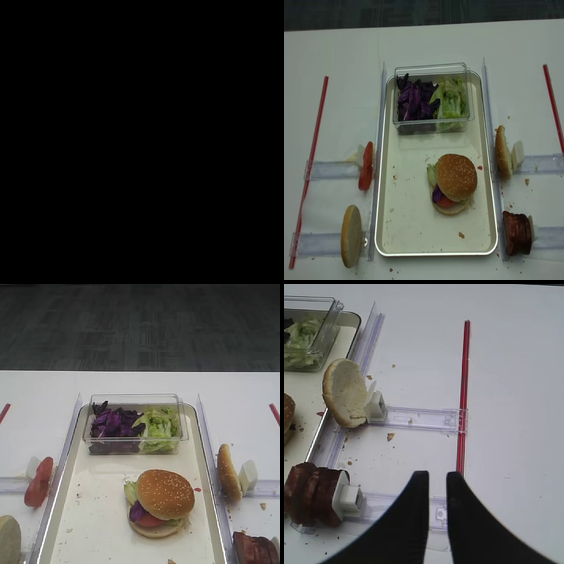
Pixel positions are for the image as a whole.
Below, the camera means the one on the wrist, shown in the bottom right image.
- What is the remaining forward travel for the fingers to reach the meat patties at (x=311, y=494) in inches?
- 5.3 inches
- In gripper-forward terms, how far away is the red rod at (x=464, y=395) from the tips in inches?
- 12.4 inches
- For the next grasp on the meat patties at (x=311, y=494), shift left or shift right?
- Left
